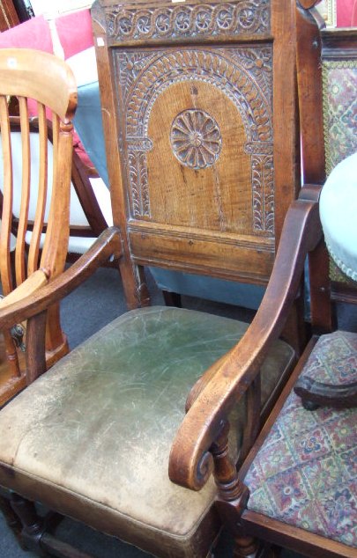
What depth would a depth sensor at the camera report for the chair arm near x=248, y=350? 1.41m.
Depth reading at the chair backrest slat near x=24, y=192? 1.90m.
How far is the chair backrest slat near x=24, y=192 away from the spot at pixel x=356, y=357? 0.80m.
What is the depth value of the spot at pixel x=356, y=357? 1.65m.
